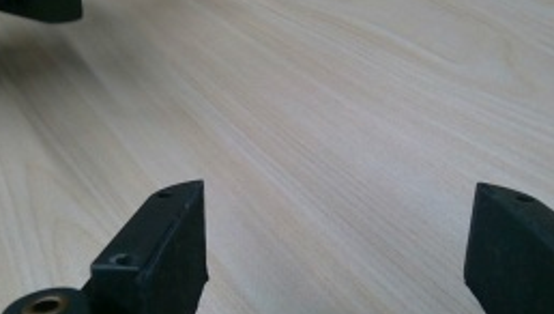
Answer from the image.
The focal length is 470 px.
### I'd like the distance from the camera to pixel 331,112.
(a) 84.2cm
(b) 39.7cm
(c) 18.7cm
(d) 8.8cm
(c) 18.7cm

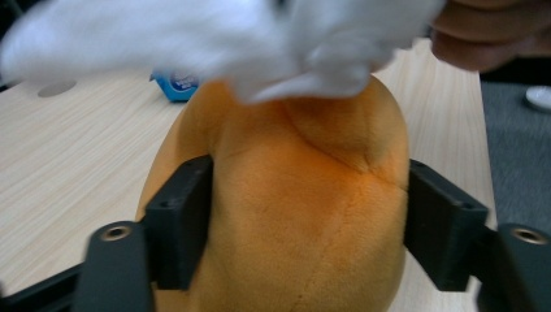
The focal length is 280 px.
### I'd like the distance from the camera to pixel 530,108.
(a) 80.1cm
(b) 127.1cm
(b) 127.1cm

